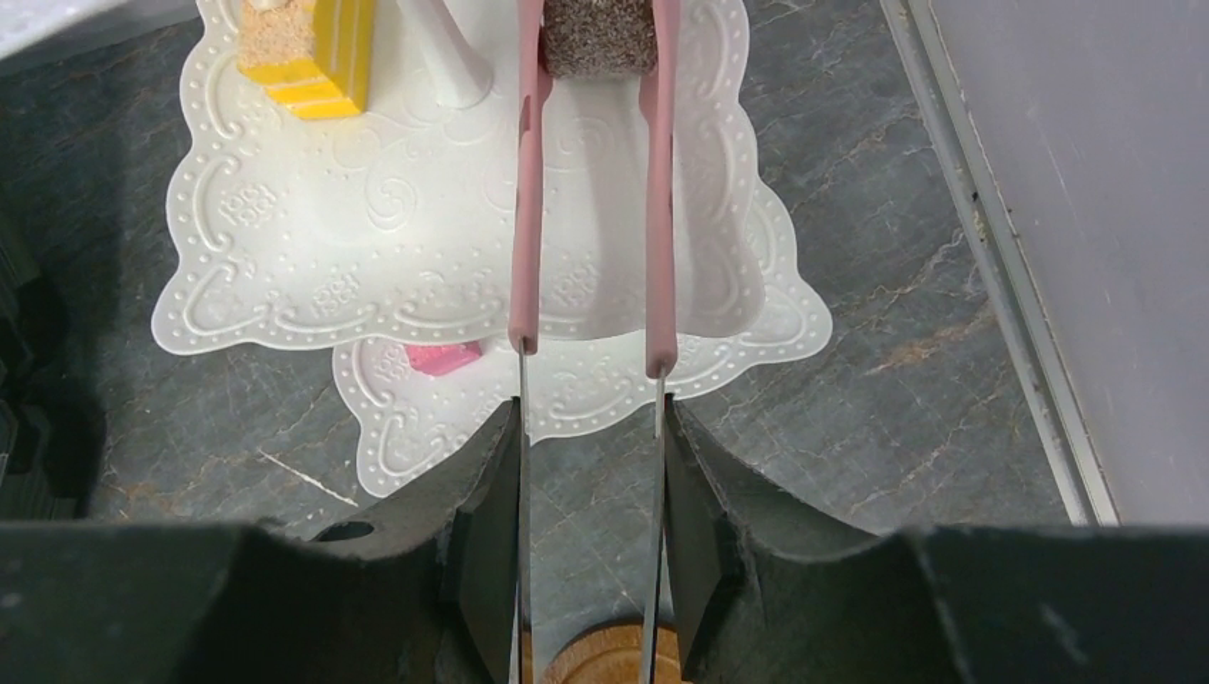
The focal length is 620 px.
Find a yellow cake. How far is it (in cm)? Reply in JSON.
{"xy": [304, 39], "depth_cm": 19.4}
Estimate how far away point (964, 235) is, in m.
0.316
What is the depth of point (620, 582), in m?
0.308
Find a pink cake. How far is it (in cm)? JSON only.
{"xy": [434, 359], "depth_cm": 30.7}
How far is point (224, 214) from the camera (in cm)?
21.3
